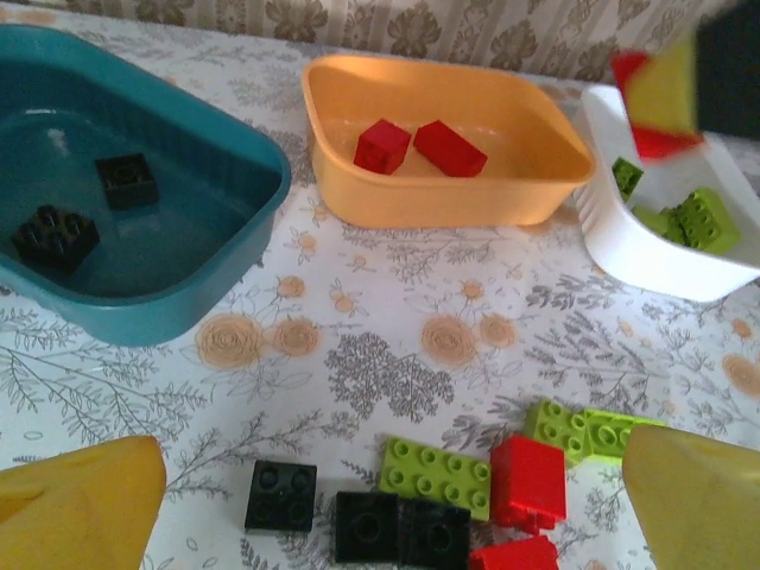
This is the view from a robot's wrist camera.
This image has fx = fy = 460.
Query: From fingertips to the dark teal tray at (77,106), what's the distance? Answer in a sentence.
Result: Measured from the fingertips, the dark teal tray at (77,106) is 393 mm away.
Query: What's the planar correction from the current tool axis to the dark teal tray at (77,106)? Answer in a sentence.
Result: To line the gripper up with the dark teal tray at (77,106) in its own frame, it should move 240 mm to the left and 42 mm up.
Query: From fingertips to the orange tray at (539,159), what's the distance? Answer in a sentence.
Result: Measured from the fingertips, the orange tray at (539,159) is 424 mm away.
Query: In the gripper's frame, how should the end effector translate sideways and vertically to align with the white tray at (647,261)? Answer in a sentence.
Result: Aligning the claw with the white tray at (647,261) in gripper coordinates takes 211 mm to the right and 73 mm down.
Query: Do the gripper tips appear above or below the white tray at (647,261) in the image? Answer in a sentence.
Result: The gripper tips appear below the white tray at (647,261) in the image.
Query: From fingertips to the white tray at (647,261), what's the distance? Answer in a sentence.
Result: Measured from the fingertips, the white tray at (647,261) is 354 mm away.
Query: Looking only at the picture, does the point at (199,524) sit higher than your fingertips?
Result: No.
